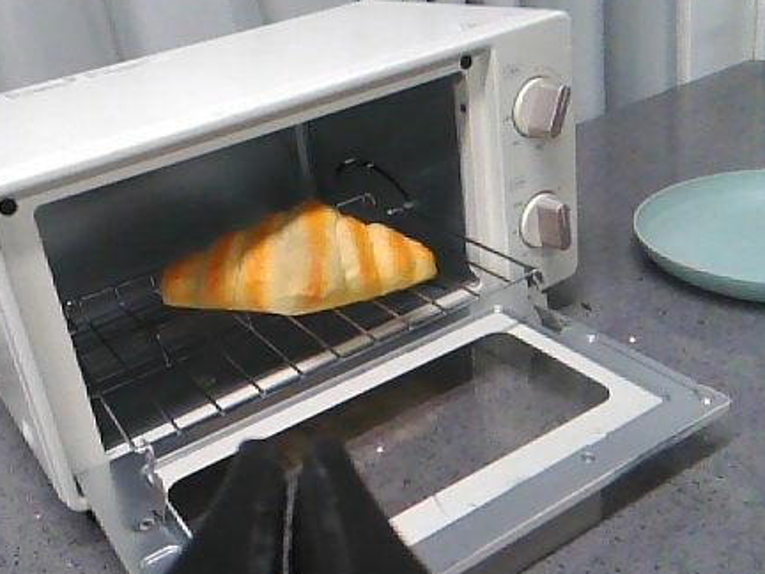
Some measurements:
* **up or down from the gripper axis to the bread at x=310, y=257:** down
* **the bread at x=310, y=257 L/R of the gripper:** right
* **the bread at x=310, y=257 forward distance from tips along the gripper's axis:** 335 mm
